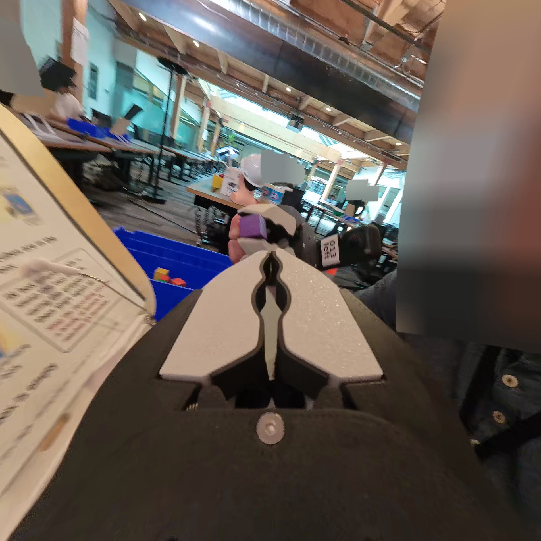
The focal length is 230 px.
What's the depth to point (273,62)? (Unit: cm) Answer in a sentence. It's roughly 344.6 cm from the lens.
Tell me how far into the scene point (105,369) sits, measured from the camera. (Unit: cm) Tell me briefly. About 16.6 cm from the camera.
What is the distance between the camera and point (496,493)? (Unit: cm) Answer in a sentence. Point (496,493) sits about 4.4 cm away.
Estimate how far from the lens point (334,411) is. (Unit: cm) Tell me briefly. 5.1 cm.
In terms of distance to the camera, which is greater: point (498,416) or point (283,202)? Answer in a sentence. Point (283,202) is further.
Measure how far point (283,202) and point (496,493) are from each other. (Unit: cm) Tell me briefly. Estimated: 228.9 cm.
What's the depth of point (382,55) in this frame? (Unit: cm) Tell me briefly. Depth: 339.5 cm.
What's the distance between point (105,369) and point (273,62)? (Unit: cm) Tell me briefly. Around 456.6 cm, point to point.
